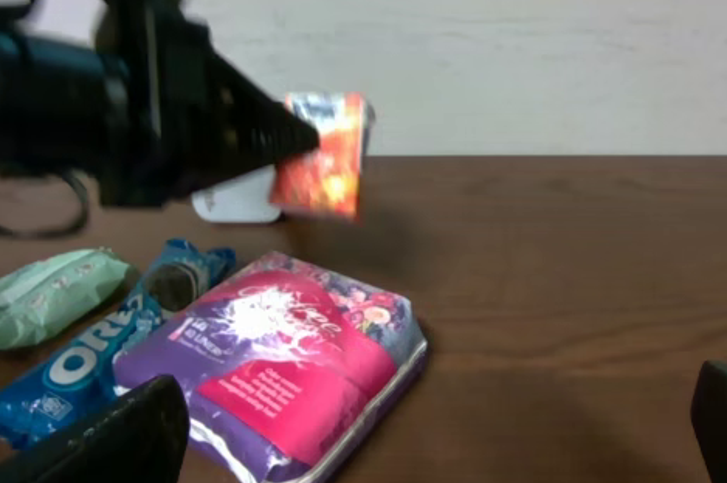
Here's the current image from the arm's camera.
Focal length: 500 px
(1) Always grabbing the leftmost remaining item in view, which of the purple package or the barcoded blue packet seen at (64, 389) gets picked second?
Solution: the purple package
(2) Reading across the image the way English is read, which one comes earlier, the purple package or the barcoded blue packet seen at (64, 389)?
Solution: the barcoded blue packet
